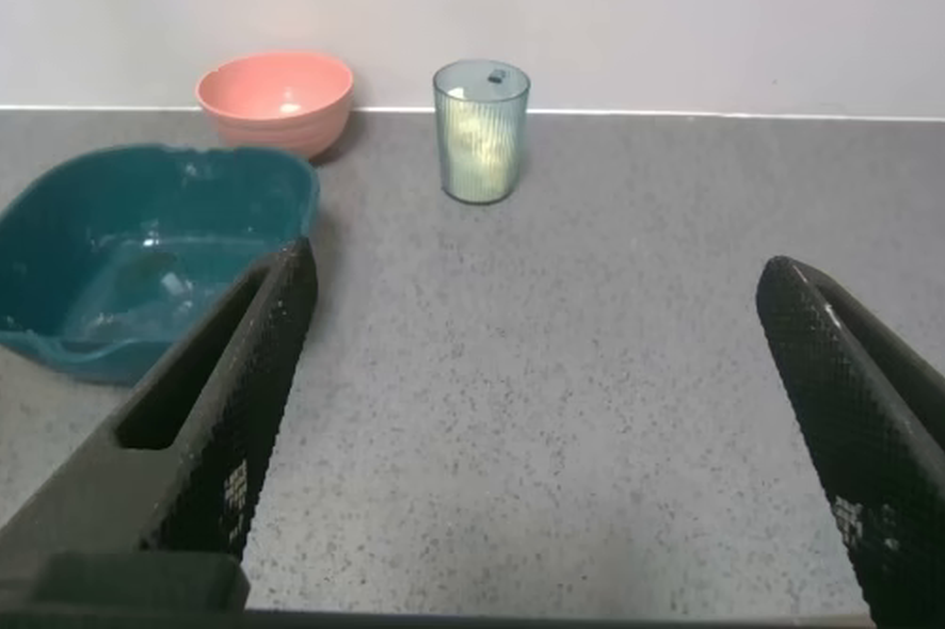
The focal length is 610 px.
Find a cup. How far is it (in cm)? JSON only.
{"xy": [480, 130], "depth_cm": 51.7}
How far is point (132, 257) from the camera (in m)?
0.49
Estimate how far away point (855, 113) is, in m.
0.73
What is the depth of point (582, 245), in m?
0.54
